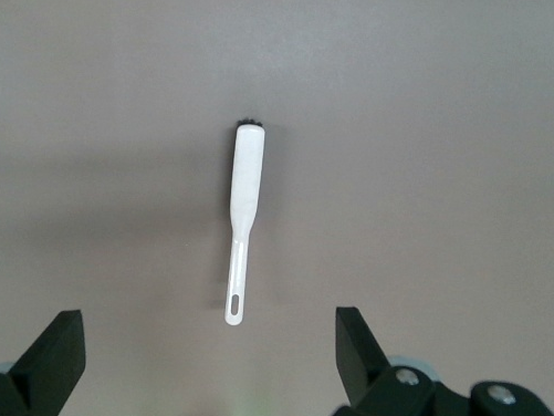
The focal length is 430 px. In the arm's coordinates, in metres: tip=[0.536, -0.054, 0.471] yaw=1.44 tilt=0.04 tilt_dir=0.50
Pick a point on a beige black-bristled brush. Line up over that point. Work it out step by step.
Beige black-bristled brush: pixel (244, 214)
Going straight down, the gripper lands at: (220, 153)
Error right in the image ≈ 0.034 m
Error up in the image ≈ -0.080 m
Image right, in the arm's axes = (cos(yaw), sin(yaw)) = (cos(1.44), sin(1.44)) = (0.130, 0.991)
Image up, in the arm's axes = (-sin(yaw), cos(yaw)) = (-0.991, 0.130)
Move = error right · image right + error up · image up = 0.034 · (0.130, 0.991) + (-0.080) · (-0.991, 0.130) = (0.084, 0.023) m
Goal = tip + move = (0.536, -0.054) + (0.084, 0.023) = (0.620, -0.031) m
Length of the move = √(0.084² + 0.023²) = 0.087 m
Already lined up (within 0.02 m)? 0.087 ≥ 0.02, so no
